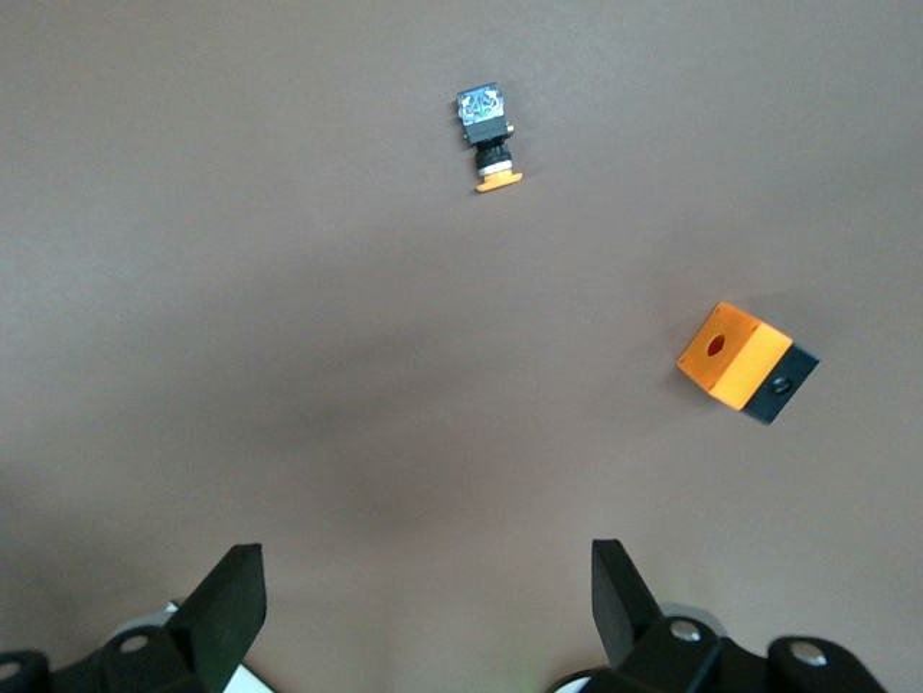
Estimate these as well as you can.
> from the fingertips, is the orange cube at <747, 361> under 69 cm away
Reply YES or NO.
YES
